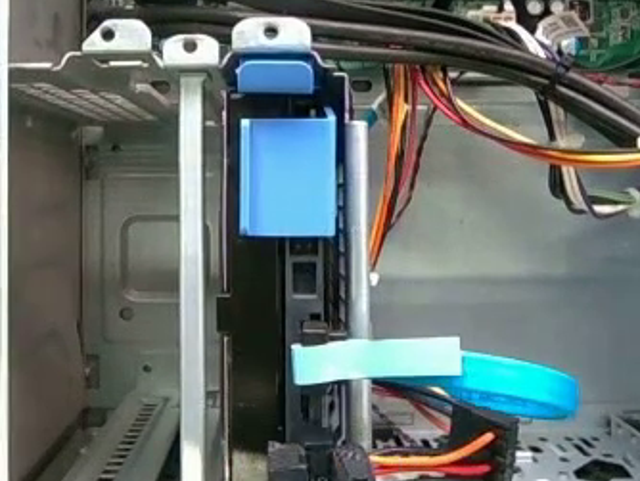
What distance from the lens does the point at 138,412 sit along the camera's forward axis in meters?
0.290

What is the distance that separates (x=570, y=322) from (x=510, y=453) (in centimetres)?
16.5

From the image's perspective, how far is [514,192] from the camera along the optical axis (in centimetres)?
33.1

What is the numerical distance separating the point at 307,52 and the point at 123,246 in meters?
0.179

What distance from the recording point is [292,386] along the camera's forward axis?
0.566ft

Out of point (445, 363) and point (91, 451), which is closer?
point (445, 363)

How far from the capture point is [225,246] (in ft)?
0.564

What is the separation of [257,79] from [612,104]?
0.135m

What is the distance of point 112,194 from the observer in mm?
317

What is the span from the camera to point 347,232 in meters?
0.178

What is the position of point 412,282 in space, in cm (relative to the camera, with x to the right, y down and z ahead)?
(3.9, 1.7, 33.0)

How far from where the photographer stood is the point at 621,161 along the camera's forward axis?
0.746ft

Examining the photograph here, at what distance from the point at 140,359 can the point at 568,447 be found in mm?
177

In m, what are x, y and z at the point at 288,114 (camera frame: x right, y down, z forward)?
(-0.007, -0.029, 0.169)

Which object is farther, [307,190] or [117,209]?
[117,209]

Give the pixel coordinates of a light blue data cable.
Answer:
(468, 376)

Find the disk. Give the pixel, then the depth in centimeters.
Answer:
[290,282], 17.2 centimeters

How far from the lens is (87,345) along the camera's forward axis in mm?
317
